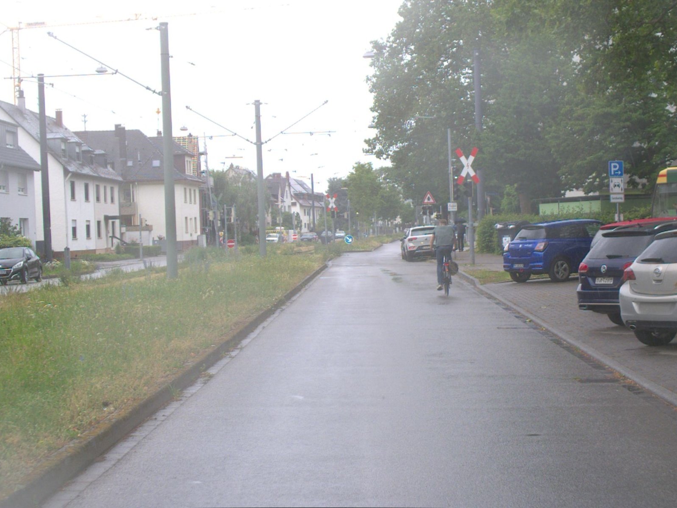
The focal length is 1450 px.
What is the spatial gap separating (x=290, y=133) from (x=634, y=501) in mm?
54874

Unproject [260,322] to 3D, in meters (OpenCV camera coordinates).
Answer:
(-1.20, 1.05, 22.47)

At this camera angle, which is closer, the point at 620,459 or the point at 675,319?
the point at 620,459

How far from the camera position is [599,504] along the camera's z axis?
8236 mm

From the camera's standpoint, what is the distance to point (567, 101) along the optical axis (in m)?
65.4

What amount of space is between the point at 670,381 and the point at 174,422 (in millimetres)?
5228

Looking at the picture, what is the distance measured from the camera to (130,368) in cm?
1383

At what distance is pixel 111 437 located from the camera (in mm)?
10189

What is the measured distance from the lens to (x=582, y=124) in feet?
189

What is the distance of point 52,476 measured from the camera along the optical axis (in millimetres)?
8363

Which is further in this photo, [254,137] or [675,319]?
[254,137]

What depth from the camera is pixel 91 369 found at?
44.2 ft

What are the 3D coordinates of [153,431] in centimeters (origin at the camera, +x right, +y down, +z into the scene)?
(-145, 138, 1134)

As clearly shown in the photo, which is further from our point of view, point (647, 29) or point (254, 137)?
point (254, 137)

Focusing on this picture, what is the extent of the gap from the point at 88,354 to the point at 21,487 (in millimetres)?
6275

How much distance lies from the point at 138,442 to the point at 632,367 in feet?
22.3

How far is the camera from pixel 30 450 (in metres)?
9.27

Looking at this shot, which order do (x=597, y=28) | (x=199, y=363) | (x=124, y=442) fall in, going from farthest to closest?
(x=597, y=28)
(x=199, y=363)
(x=124, y=442)

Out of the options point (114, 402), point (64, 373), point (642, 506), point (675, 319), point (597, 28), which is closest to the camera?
point (642, 506)

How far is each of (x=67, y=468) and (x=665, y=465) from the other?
3870mm

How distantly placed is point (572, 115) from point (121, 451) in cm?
5520

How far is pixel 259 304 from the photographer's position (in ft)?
82.5

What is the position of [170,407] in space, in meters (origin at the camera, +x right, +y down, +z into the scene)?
(-1.47, 1.34, 12.69)
